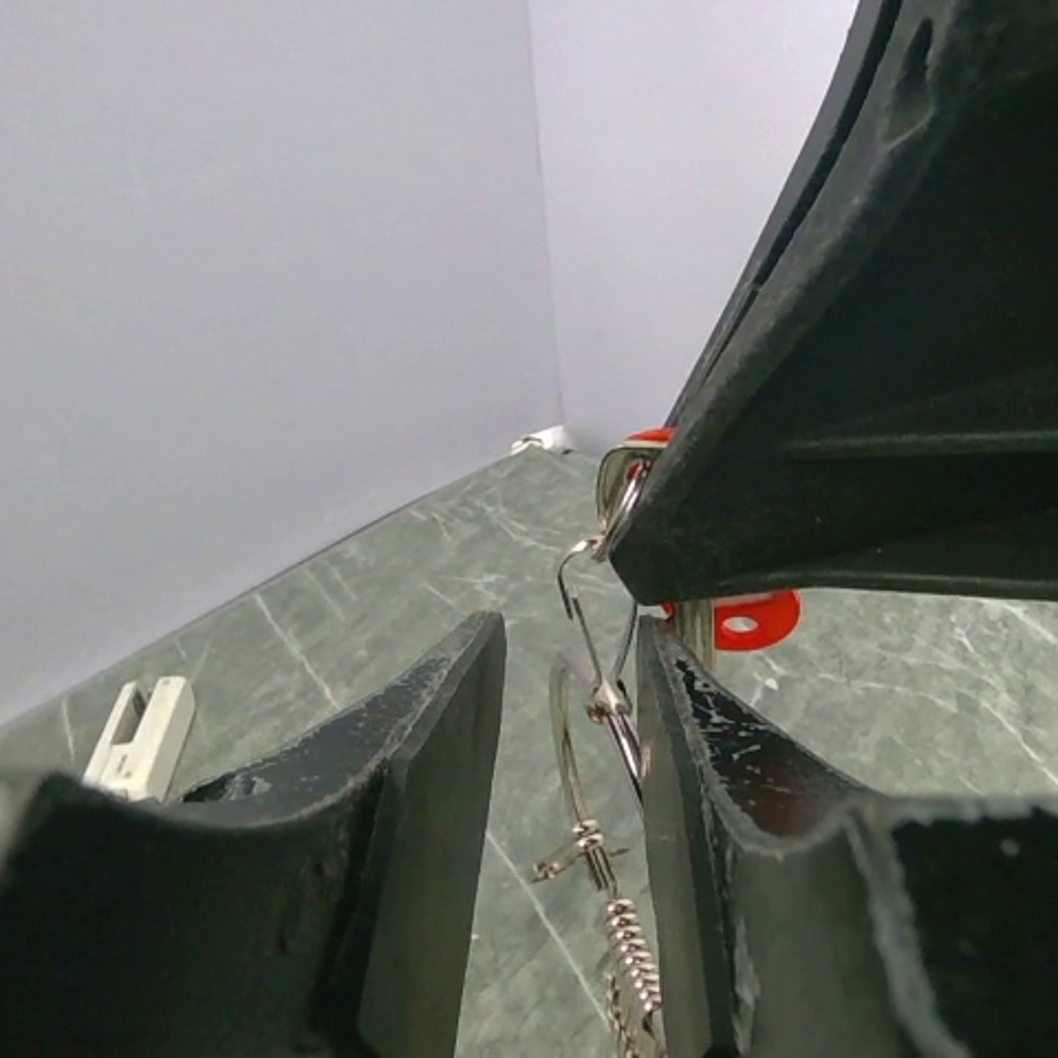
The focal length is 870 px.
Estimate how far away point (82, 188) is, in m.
0.527
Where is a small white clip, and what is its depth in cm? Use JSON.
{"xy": [148, 728], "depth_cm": 50.8}
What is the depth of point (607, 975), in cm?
38.6
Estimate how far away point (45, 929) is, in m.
0.036
